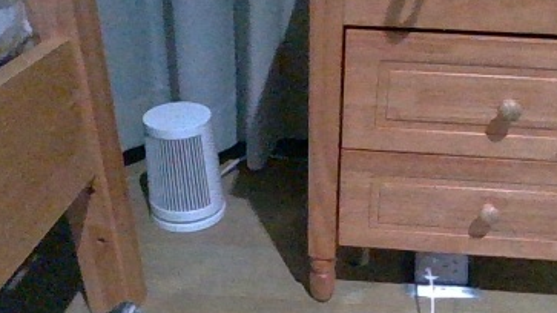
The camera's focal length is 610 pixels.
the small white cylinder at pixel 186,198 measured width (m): 0.110
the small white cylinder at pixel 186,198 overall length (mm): 207
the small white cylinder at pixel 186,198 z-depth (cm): 97.1
